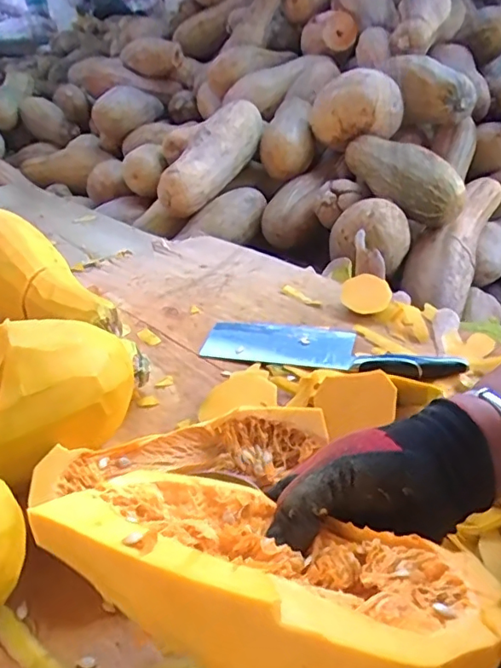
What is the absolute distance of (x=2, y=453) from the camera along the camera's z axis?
397mm

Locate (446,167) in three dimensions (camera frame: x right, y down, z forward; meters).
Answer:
(0.318, -0.271, 0.872)

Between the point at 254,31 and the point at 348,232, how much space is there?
1.08 m

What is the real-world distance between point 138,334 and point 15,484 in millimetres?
285

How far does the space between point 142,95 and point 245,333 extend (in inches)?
55.95

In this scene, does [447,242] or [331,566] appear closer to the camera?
[331,566]

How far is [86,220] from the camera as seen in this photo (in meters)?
1.06

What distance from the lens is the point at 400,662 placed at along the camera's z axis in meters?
0.20

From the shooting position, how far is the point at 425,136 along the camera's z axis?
3.854ft

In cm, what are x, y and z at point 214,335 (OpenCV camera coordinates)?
(-4.5, 0.2, 66.4)

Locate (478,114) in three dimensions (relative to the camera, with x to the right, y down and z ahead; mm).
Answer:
(495, -476, 1166)

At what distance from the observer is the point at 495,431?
0.33 meters

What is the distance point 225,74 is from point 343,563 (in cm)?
151.8

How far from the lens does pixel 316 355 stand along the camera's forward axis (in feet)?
2.02

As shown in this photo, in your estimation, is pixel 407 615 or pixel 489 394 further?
pixel 489 394

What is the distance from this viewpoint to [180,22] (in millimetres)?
2018

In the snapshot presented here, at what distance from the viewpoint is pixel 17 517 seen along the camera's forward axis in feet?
1.13

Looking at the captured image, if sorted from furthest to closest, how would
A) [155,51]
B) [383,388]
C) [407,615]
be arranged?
[155,51], [383,388], [407,615]

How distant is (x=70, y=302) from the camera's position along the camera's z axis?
60.1cm

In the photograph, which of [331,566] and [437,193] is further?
[437,193]

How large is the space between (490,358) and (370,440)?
32.4 centimetres

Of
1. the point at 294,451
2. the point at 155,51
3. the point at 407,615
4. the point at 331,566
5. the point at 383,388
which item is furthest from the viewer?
the point at 155,51

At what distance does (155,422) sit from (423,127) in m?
0.94
